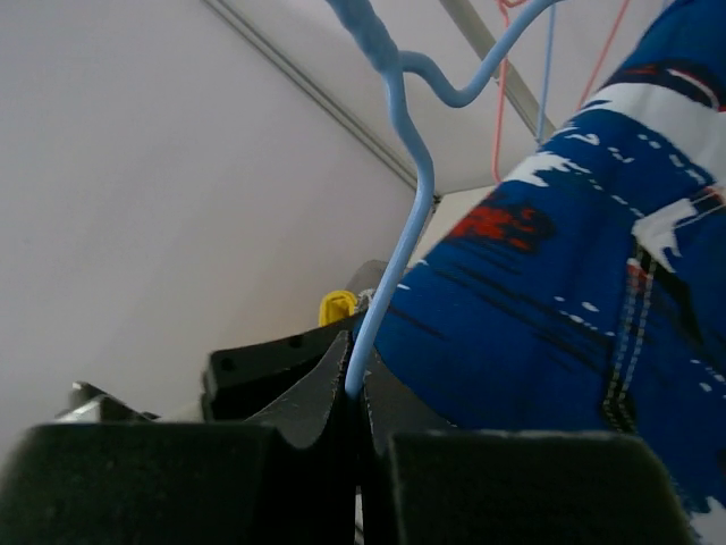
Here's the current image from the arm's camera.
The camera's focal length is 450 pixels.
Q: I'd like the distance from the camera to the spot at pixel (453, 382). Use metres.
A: 0.157 m.
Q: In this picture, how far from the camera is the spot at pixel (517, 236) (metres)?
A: Roughly 0.169 m.
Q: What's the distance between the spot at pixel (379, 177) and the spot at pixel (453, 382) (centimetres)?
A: That's roughly 96.8 cm.
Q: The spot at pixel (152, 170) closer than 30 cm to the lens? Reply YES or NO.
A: NO
